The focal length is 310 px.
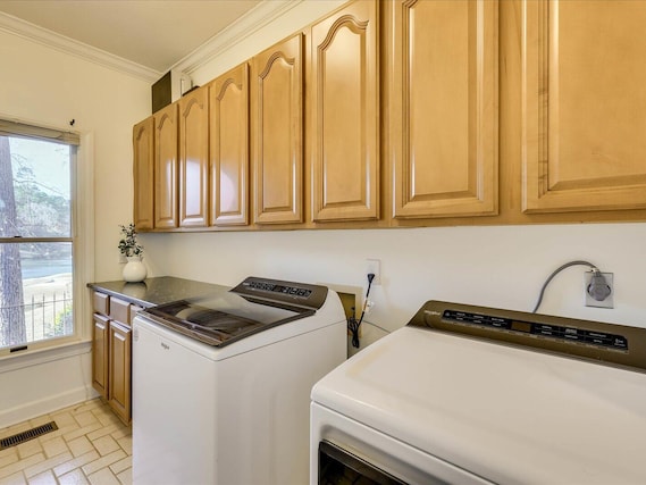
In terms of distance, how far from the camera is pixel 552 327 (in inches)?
39.2

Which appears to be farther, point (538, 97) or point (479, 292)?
point (479, 292)

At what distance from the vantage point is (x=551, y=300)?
111cm

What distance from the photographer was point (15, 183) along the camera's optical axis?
6.95 ft

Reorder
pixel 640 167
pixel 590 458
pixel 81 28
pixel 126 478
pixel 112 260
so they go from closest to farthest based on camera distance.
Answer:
pixel 590 458, pixel 640 167, pixel 126 478, pixel 81 28, pixel 112 260

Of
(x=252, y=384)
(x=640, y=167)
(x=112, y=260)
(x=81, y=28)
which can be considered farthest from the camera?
(x=112, y=260)

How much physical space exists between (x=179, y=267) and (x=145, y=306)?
1020 mm

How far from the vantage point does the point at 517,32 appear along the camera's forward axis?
0.89 meters

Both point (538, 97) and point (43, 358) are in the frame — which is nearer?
point (538, 97)

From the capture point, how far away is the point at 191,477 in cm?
112

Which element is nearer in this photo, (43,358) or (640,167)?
(640,167)

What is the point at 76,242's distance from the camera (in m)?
2.40

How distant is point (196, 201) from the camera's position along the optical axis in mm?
1971

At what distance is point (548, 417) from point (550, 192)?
0.53 m

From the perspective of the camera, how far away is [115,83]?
2565 millimetres

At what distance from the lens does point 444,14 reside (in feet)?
3.27

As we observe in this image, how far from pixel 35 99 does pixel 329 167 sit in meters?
2.40

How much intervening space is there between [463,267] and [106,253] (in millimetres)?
2715

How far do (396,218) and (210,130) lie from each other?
4.44 feet

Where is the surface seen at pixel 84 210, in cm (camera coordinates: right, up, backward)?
(-191, 25, -242)

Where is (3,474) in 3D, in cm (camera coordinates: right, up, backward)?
(-176, -128, -165)

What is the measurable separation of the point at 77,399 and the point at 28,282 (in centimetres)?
98

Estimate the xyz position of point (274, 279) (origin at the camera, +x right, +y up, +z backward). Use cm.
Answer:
(-29, -22, -181)
